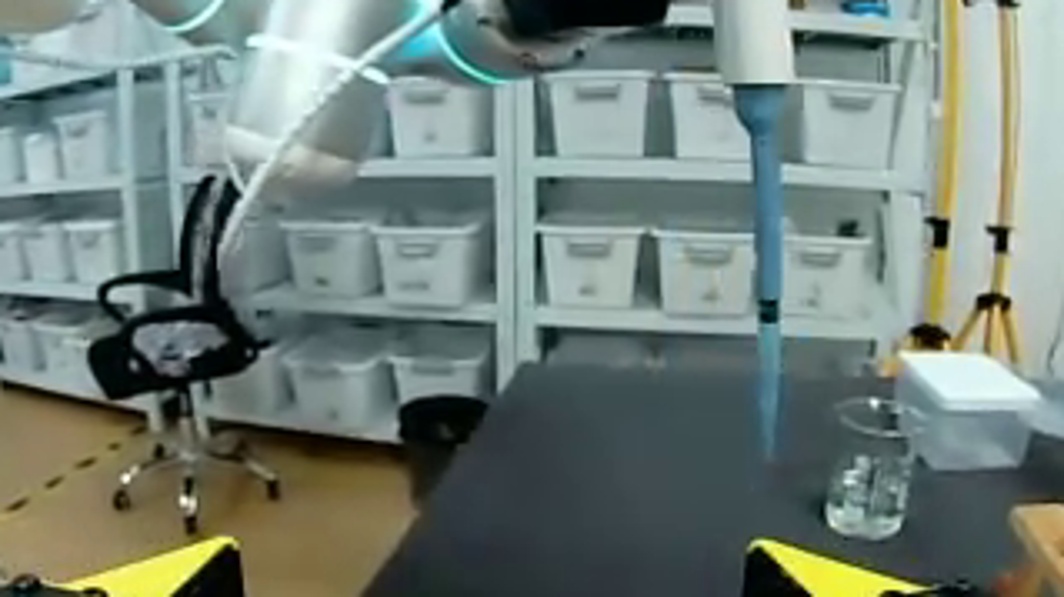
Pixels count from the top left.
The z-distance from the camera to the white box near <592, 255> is 1.91 m.
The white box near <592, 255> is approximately 0.25 m in width.
